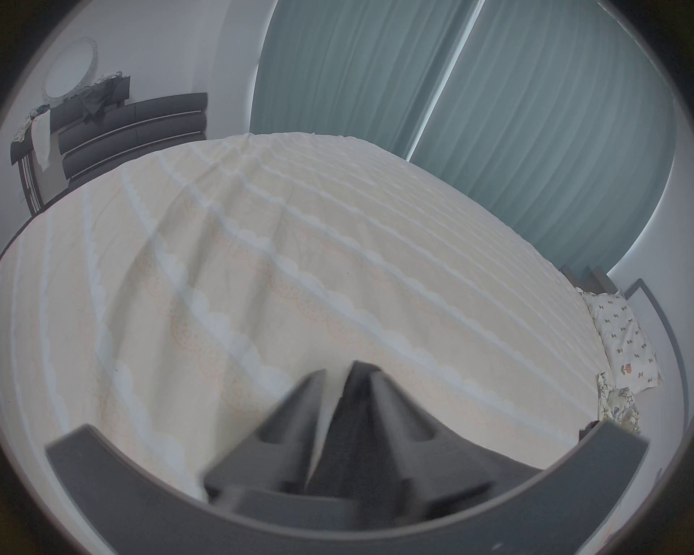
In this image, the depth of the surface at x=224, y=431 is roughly 0.071 m.
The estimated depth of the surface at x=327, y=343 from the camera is 0.128 m.
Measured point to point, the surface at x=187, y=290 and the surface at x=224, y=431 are 0.098 m apart.
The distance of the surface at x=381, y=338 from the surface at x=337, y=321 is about 0.038 m.
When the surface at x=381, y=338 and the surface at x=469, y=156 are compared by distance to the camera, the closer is the surface at x=381, y=338.
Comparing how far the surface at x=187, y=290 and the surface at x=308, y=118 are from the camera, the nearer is the surface at x=187, y=290.
